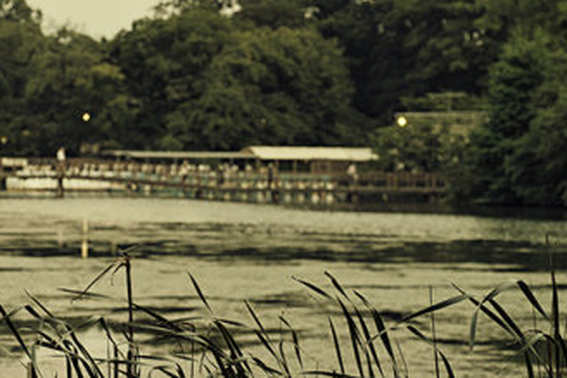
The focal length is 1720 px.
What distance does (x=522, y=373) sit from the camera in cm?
1591

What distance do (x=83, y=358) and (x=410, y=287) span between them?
20564 millimetres

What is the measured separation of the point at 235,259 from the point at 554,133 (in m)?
29.2

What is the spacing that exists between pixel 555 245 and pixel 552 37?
3572 centimetres

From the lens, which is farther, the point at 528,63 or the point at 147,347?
the point at 528,63

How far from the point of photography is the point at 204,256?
32.7 m

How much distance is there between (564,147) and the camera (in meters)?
59.3

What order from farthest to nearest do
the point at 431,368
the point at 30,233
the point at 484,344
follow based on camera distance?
the point at 30,233 > the point at 484,344 > the point at 431,368

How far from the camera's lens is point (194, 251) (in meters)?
34.4

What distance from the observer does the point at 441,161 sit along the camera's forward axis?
71206 millimetres

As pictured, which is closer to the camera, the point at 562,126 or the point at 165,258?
the point at 165,258

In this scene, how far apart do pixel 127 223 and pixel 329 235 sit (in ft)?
26.1

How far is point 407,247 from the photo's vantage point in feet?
120

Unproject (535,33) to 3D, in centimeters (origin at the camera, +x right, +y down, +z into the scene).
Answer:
(986, -611, 6833)

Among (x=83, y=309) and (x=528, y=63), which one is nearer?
(x=83, y=309)

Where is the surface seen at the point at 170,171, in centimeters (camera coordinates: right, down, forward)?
(-501, -76, 7591)

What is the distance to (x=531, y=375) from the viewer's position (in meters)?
4.47

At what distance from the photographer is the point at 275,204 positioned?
64.5m

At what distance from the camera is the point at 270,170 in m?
75.3

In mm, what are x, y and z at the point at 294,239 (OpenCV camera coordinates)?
(256, 1157, 39696)

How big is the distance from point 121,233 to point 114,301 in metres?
18.8

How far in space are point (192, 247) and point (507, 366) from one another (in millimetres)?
19316

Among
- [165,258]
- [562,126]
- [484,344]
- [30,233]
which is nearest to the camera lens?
[484,344]
